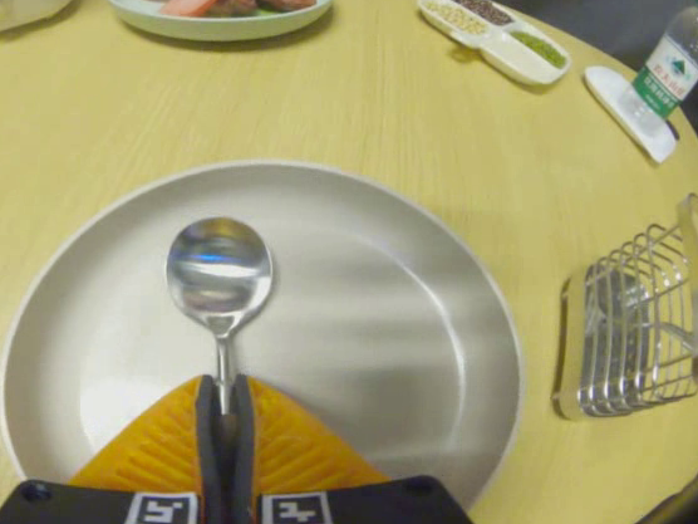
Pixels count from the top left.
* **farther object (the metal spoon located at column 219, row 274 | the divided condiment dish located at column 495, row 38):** The divided condiment dish.
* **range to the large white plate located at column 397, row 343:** 0.187 metres.
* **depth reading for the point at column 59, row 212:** 0.177 metres.
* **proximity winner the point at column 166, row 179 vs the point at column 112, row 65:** The point at column 166, row 179.
